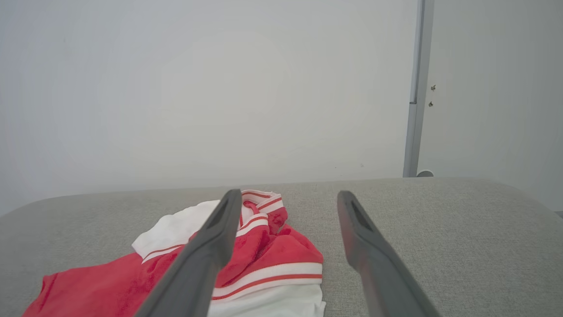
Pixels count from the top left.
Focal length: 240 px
the garment located at <248, 273> depth value (mm): 217
pixel <279, 305> depth value (mm): 209
pixel <448, 20> depth value (mm): 480
pixel <19, 141> depth value (mm): 655
